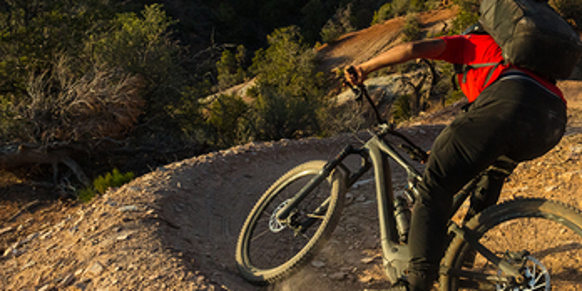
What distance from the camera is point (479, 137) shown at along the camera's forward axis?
248 cm

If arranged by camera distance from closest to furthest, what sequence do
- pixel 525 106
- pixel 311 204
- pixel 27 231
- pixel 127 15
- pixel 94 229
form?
1. pixel 525 106
2. pixel 311 204
3. pixel 94 229
4. pixel 27 231
5. pixel 127 15

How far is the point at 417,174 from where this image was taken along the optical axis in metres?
2.96

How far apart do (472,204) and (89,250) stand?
297 cm

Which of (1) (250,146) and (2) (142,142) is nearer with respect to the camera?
(1) (250,146)

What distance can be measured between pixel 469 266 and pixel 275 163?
470 cm

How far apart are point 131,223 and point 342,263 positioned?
6.01 feet

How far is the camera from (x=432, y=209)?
2.75 m

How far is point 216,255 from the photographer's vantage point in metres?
4.54

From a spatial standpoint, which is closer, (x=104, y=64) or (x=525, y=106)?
(x=525, y=106)

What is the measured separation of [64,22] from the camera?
10.6m

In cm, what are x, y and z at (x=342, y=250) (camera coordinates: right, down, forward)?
(44, 85, 440)

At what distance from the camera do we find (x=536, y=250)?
3502mm

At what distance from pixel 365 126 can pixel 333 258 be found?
332 inches

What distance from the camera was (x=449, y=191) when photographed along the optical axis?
2712 mm

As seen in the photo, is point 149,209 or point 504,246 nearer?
point 504,246

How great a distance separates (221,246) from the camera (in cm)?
482

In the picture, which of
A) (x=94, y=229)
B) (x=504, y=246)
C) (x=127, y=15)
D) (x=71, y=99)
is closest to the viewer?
(x=504, y=246)

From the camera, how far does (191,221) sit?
5.25m

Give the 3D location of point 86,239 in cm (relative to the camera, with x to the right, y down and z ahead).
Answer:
(-164, 75, 455)

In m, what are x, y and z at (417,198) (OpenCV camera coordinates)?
(0.69, 0.28, 2.82)

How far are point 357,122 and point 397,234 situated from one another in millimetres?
8881

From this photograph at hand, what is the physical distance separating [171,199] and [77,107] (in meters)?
4.26
